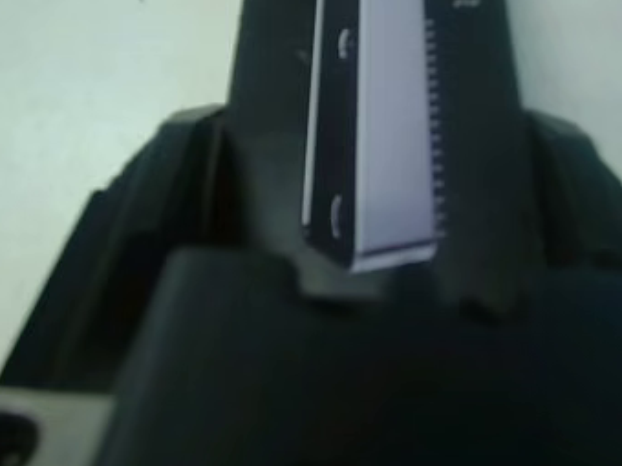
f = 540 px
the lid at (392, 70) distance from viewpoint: 100 millimeters
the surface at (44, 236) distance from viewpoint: 154 millimeters
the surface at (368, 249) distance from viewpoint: 89 millimeters
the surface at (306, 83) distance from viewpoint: 103 millimeters
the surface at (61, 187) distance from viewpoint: 156 millimeters
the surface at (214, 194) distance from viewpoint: 98 millimeters
